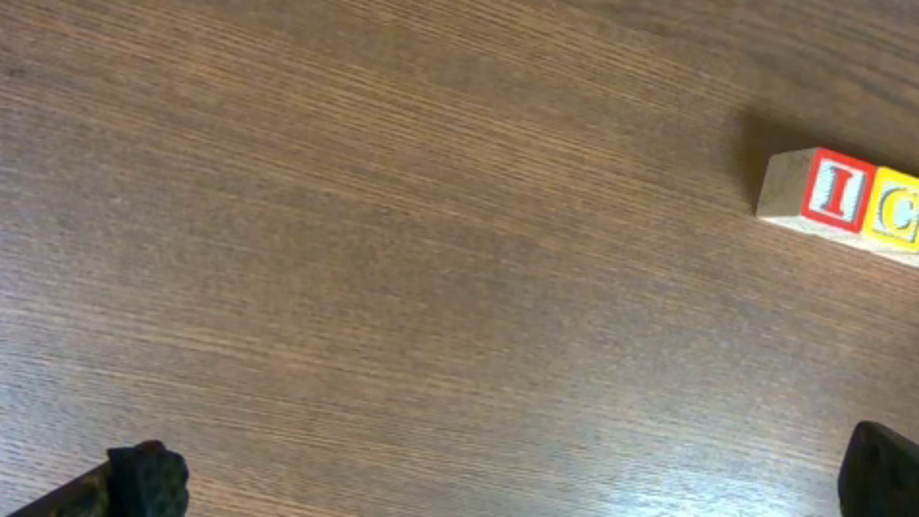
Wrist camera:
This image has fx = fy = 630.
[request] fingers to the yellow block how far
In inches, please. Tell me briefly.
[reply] I'd put it at 9.6 in.
